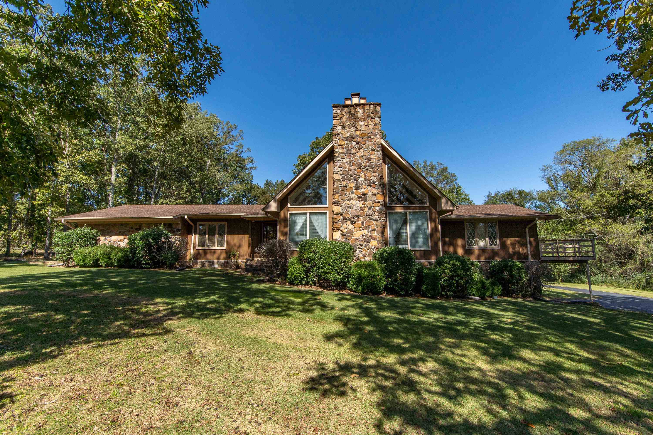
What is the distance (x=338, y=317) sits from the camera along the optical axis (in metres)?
5.72

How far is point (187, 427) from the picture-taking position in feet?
7.43

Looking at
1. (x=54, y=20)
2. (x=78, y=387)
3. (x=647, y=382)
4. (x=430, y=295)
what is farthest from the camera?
(x=430, y=295)

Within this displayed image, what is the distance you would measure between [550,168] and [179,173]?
40.4 meters

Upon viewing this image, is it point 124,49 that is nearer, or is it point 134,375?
point 134,375

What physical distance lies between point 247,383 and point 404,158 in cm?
1041

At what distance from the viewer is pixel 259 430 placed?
231 centimetres

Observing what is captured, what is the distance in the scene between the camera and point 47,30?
4.46 metres

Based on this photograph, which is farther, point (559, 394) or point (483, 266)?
point (483, 266)

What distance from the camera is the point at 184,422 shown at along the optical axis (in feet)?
7.66

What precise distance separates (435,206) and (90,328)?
448 inches

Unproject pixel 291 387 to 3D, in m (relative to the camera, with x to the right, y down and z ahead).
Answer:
(-0.39, 1.92, 3.00)

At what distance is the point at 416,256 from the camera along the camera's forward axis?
1138 cm

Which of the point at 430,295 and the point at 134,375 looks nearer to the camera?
the point at 134,375

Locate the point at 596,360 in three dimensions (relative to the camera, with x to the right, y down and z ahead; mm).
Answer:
(4205, 2238, 4156)

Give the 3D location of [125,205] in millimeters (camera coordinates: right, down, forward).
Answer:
(-14919, -871, 19734)

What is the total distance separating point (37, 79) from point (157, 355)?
4.55 metres

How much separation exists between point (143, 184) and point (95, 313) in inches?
1229

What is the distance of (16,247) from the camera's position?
2666 centimetres

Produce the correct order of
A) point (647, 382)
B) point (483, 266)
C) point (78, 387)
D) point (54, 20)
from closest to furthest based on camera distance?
point (78, 387) < point (647, 382) < point (54, 20) < point (483, 266)

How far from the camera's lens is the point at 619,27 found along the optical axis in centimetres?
309

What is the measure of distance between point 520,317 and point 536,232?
10.6m

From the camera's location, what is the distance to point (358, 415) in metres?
2.59
